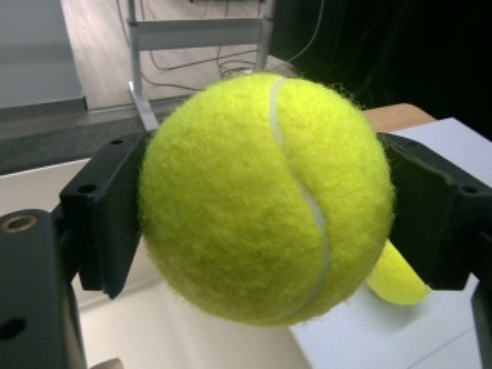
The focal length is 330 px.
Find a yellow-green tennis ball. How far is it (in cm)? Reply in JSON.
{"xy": [266, 186], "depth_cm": 7.4}
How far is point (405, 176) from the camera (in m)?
0.09
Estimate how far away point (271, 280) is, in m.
0.08
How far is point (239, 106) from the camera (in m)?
0.08
